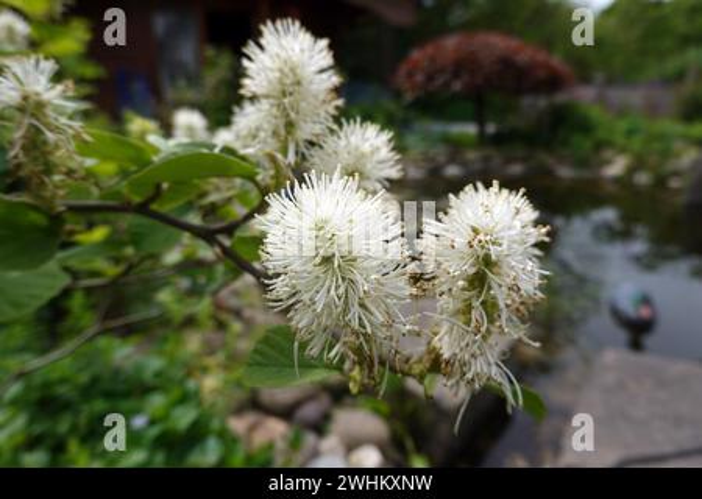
Tell me the actual length of the white bottlebrush flower @ (482, 279). [millimeters] about 49 millimetres
Do you know how wide the twig @ (173, 223) is in millimeters? about 3 millimetres
Distance, the white bottlebrush flower @ (482, 279) to the twig @ (173, 223) in millimeters? about 96 millimetres
Given the twig @ (173, 223) and the white bottlebrush flower @ (482, 279), return the one farther from the camera. the twig
